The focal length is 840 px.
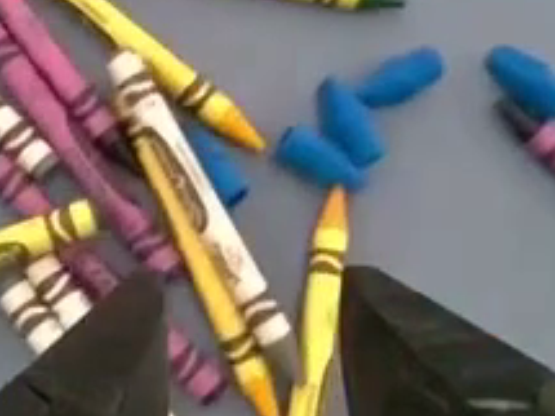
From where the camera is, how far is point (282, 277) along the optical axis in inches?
8.47

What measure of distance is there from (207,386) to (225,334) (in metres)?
0.013

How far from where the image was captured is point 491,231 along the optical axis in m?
0.231

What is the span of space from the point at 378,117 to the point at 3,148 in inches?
3.89

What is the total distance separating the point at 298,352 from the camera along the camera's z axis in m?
0.207

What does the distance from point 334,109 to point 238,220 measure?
0.125ft

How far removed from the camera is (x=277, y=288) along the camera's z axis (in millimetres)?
214

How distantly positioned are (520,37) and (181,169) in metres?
0.108

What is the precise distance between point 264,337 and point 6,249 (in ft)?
0.209

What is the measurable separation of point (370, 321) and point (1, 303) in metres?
0.128

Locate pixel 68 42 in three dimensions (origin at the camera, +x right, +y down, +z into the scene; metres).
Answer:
(-0.055, -0.043, 0.213)

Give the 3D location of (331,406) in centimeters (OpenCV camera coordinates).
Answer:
(1.2, 4.9, 21.2)

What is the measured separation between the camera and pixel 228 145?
0.218 meters

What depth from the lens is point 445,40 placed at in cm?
24.0

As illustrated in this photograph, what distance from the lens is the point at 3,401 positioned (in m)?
0.068

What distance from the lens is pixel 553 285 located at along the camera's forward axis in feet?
0.762

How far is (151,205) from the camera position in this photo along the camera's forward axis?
20.8 centimetres

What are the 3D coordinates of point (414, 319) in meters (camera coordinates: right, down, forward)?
(0.014, 0.012, 0.091)
